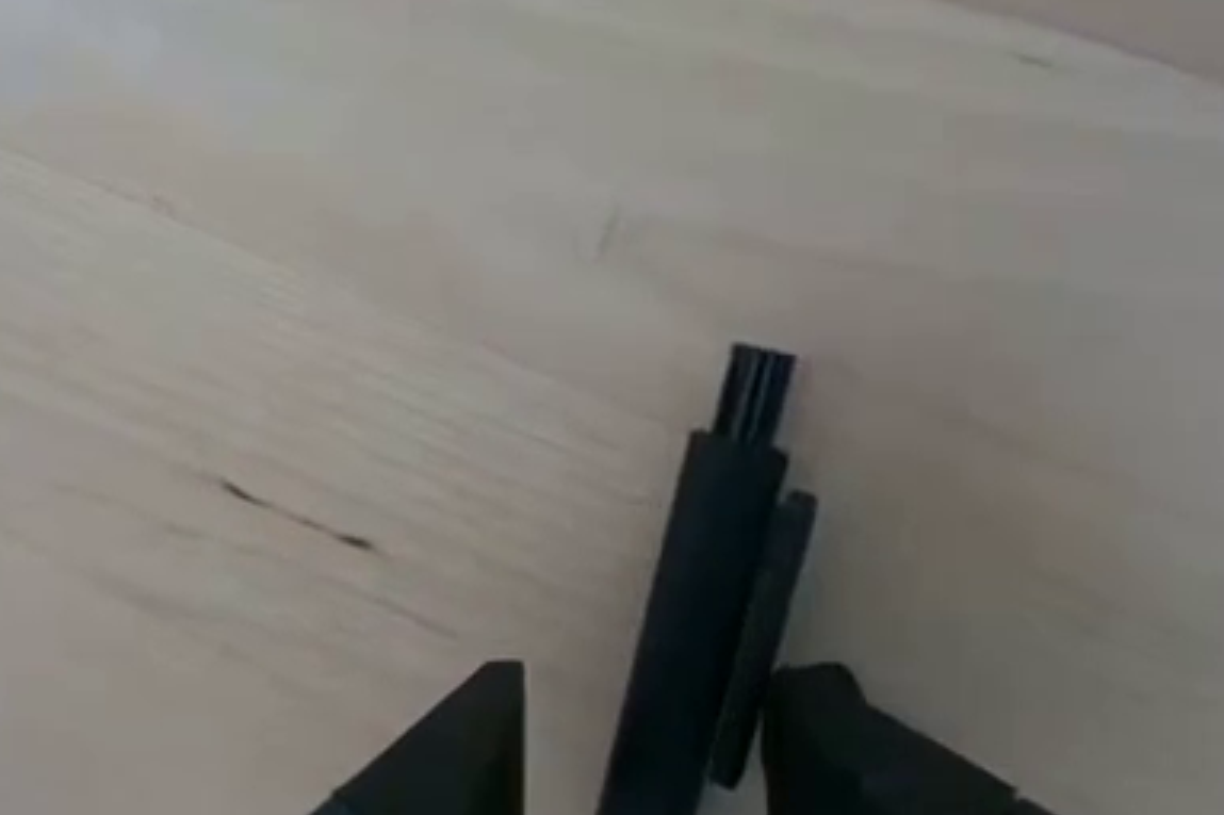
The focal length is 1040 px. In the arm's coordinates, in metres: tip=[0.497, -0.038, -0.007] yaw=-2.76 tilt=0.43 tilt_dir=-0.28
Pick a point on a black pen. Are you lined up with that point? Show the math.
Black pen: pixel (679, 666)
Where the gripper would land: (665, 696)
Offset right in the picture ≈ 0.003 m
Offset up in the picture ≈ 0.004 m
Picture right, in the arm's axes = (cos(yaw), sin(yaw)) = (cos(-2.76), sin(-2.76)) = (-0.928, -0.372)
Picture up, in the arm's axes = (-sin(yaw), cos(yaw)) = (0.372, -0.928)
Move = offset right * picture right + offset up * picture up = 0.003 * (-0.928, -0.372) + 0.004 * (0.372, -0.928) = (-0.001, -0.005) m
Target = tip + move = (0.497, -0.038) + (-0.001, -0.005) = (0.496, -0.043) m
Distance to move = sqrt((-0.001)^2 + (-0.005)^2) = 0.005 m
Lined up (within 0.02 m)? 0.005 < 0.02, so yes
